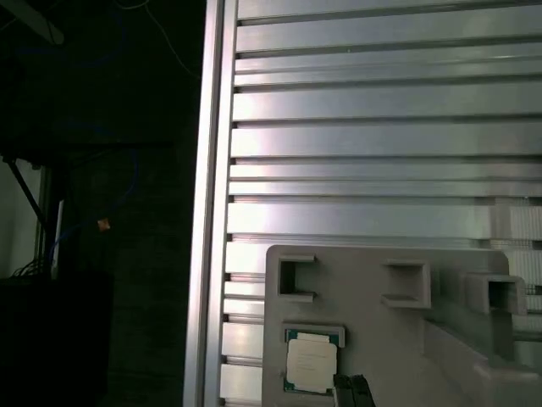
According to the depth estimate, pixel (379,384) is 312 mm from the camera.
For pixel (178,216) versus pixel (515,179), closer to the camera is pixel (515,179).
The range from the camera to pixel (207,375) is 323 mm.
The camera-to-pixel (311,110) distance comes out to 336 mm.
